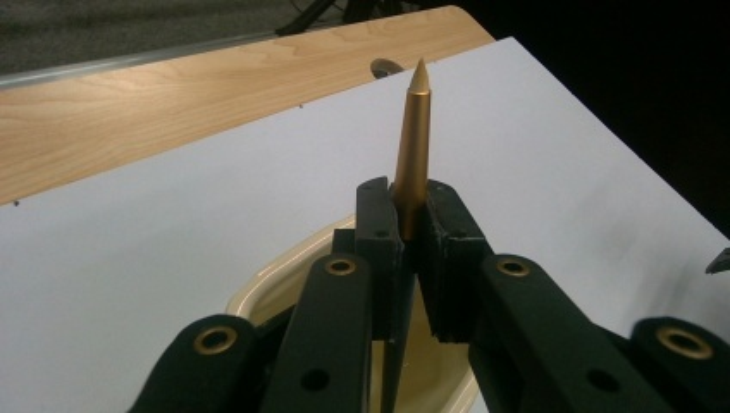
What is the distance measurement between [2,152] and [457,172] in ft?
1.133

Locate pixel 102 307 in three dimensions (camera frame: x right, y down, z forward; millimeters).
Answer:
(-142, 54, 200)

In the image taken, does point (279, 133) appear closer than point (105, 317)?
No

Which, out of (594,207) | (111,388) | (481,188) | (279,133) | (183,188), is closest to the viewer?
(111,388)

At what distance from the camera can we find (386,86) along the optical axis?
392 millimetres

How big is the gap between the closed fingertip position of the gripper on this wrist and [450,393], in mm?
66

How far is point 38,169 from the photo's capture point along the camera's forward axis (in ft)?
0.797

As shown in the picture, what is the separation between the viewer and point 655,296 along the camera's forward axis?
37.5cm

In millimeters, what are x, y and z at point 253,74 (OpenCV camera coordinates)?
(-108, -128, 362)

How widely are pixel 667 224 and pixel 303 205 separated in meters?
0.449

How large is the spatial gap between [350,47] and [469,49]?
0.666ft

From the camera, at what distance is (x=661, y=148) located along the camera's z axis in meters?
0.693

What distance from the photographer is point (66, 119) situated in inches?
10.52

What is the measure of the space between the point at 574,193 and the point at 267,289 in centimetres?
40.1

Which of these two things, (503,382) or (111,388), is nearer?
(503,382)

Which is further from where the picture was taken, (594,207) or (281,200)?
(594,207)

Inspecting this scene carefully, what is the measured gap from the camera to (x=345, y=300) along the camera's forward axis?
2.56 inches

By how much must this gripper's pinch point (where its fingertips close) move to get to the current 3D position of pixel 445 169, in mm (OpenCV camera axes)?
(66, -38, 246)

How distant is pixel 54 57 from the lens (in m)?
1.117

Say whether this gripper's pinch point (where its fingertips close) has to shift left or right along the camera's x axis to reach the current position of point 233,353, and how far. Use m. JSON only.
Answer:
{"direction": "left", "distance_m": 0.030}

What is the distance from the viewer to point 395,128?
363 mm

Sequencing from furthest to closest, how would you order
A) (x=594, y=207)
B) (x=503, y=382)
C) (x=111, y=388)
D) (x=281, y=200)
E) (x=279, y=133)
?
(x=594, y=207), (x=279, y=133), (x=281, y=200), (x=111, y=388), (x=503, y=382)

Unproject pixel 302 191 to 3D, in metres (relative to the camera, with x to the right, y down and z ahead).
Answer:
(-0.048, -0.011, 0.285)

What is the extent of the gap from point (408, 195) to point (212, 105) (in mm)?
282

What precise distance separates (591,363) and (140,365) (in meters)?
0.213

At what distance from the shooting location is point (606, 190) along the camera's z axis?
443 mm

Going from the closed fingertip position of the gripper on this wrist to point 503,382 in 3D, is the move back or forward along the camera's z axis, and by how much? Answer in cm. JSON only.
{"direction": "back", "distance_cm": 4.5}
